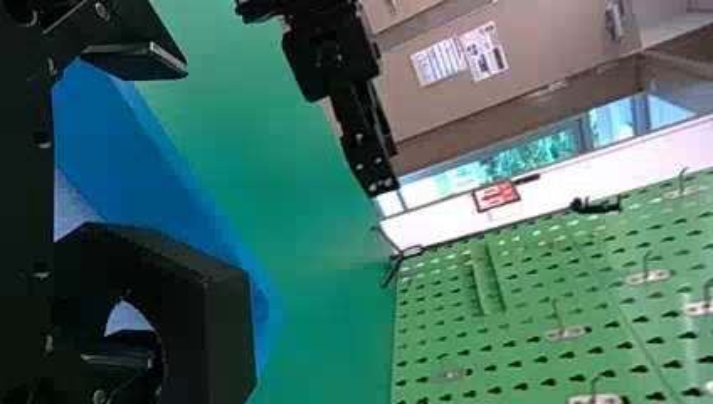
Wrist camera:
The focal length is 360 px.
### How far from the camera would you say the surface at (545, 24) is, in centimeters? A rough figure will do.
205cm

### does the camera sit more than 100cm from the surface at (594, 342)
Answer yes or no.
no

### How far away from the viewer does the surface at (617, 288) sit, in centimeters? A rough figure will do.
77cm

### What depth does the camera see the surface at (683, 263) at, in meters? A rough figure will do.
0.75m

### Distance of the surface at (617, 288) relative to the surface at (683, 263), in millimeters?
140mm

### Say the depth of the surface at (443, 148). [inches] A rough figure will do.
98in

